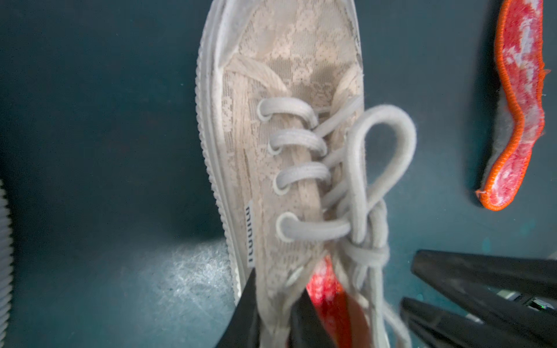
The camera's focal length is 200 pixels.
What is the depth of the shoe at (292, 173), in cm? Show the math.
Real size ≈ 9.5 cm
Edges: (208, 173), (402, 173)
Size in pixels = 402 - 208 = 194 px
Depth = focal length × real size / size in pixels = 200 × 9.5 / 194 = 9.8 cm
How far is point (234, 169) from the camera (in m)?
0.102
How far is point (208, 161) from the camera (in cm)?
11.2
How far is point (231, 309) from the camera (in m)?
0.140
